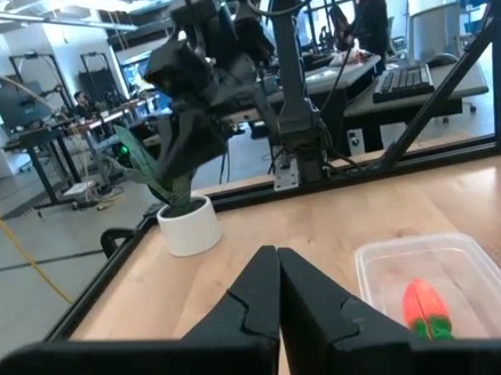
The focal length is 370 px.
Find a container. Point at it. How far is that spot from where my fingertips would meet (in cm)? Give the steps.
Where the fingertips would meet: pixel (281, 267), depth ≈ 11.0 cm
Container: pixel (443, 260), depth ≈ 40.2 cm
Ahead = object depth - fingertip depth = 40.2 - 11.0 = 29.2 cm
Right of the fingertips ≈ 20.4 cm
Down from the fingertips ≈ 4.4 cm
Straight-line distance = sqrt(ahead^2 + right^2 + down^2) = sqrt(29.2^2 + 20.4^2 + 4.4^2) = 35.9 cm
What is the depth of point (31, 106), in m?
4.571
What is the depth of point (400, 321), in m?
0.369
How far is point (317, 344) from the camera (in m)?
0.068
